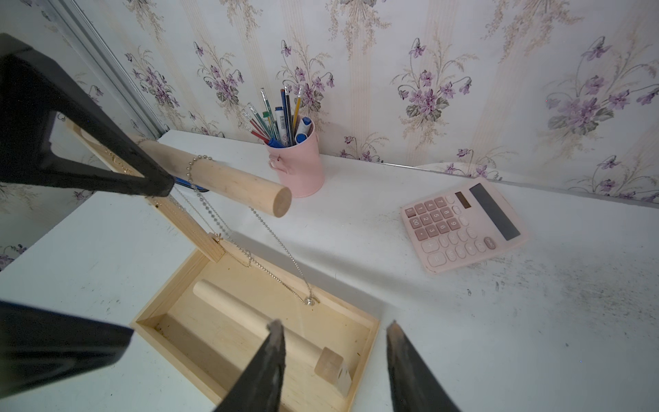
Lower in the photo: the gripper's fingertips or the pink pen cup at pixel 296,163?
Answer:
The gripper's fingertips are lower in the photo.
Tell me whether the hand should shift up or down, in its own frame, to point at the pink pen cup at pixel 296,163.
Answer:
In the gripper's frame, the vertical direction toward the pink pen cup at pixel 296,163 is down.
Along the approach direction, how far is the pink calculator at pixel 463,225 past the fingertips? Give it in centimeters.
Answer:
Still 24.3cm.
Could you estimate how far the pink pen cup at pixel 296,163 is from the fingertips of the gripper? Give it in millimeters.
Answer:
329mm.
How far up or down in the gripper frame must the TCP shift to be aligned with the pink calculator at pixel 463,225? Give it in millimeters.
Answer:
The up/down offset of the pink calculator at pixel 463,225 from the tool axis, in the gripper's own frame, is 97mm down.
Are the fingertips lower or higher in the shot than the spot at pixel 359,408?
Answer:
In the shot, the fingertips appear higher than the spot at pixel 359,408.
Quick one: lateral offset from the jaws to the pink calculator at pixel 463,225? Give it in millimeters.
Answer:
199mm right to line up with the pink calculator at pixel 463,225.
